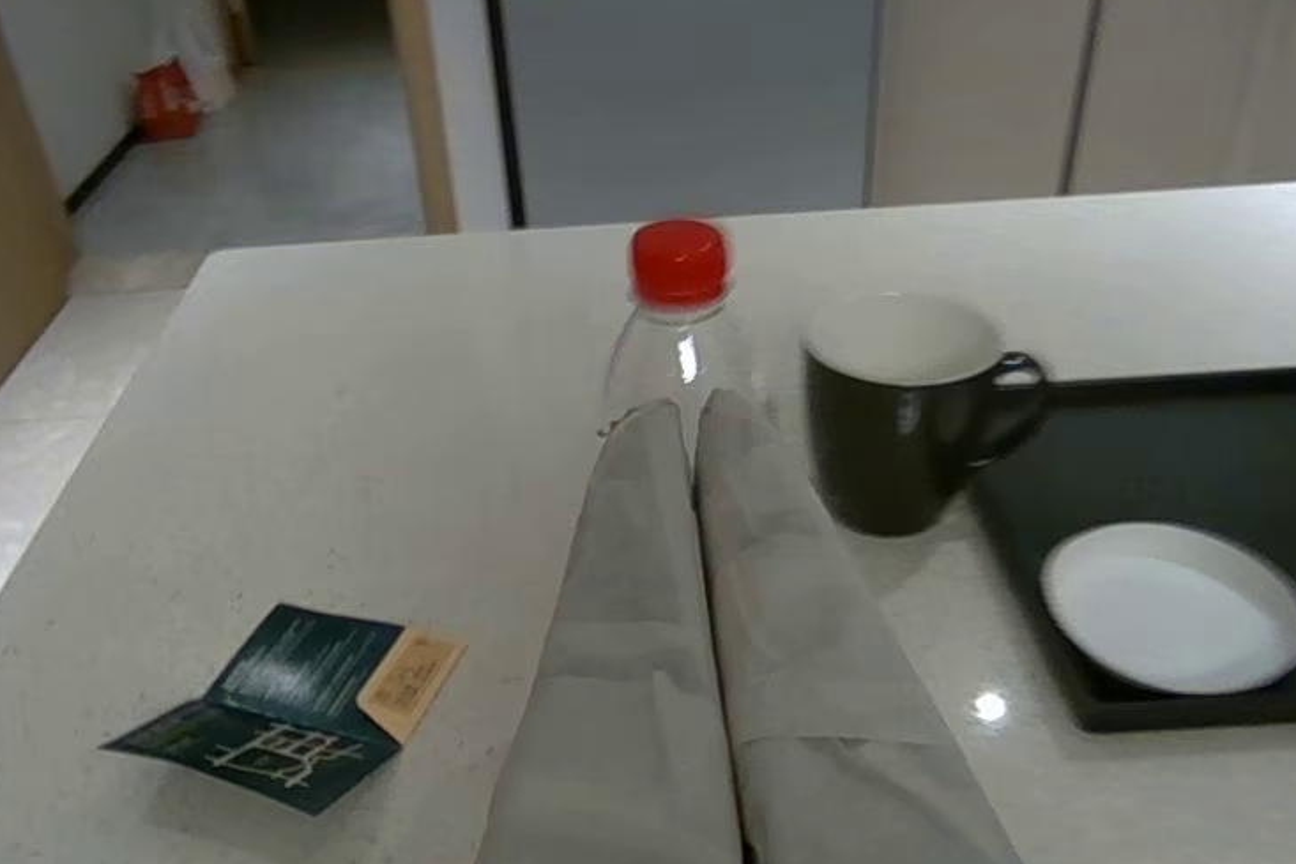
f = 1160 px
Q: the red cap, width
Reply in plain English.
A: 1.2 inches wide.
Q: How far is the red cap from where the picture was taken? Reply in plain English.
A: Close to 14.3 inches.
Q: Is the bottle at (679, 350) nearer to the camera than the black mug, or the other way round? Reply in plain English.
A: The bottle is nearer the lens.
